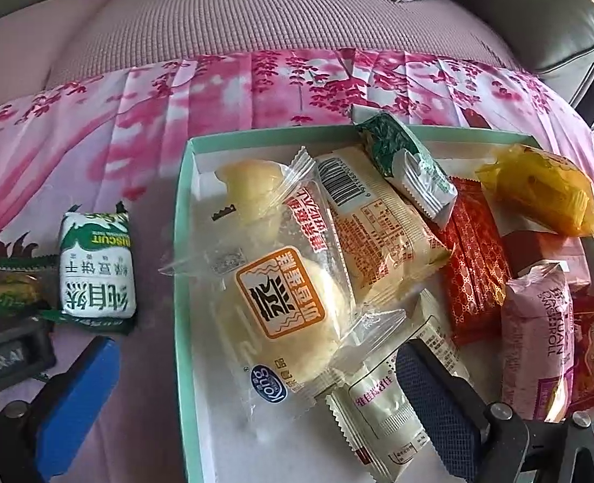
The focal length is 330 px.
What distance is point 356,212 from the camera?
16.3cm

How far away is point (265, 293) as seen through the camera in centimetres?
11.9

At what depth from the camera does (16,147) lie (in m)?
0.213

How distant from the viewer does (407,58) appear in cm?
31.7

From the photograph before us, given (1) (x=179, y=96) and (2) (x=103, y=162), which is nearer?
(2) (x=103, y=162)

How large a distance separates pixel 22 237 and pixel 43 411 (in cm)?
17.8

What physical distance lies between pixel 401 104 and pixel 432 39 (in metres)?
0.194

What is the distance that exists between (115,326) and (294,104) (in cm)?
20.6

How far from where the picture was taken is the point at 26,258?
6.44 inches

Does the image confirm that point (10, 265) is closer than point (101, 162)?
Yes

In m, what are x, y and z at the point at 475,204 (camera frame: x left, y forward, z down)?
(-0.123, 0.204, -0.024)

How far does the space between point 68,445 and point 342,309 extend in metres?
0.102

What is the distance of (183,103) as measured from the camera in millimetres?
246

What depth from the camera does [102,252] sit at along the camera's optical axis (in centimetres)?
15.1

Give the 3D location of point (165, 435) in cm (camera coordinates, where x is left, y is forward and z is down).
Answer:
(6.0, 13.0, 9.3)

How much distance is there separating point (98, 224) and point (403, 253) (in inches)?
6.23

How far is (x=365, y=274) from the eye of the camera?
0.154m

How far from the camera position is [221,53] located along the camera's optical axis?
309 millimetres

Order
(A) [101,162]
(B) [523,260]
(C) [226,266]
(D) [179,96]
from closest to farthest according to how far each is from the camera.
(C) [226,266] → (B) [523,260] → (A) [101,162] → (D) [179,96]

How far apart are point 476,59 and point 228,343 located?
1.544 feet

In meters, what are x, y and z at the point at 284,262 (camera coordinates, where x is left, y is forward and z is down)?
(0.005, 0.119, 0.007)

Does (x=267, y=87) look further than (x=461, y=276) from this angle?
Yes

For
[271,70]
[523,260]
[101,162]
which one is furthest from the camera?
[271,70]
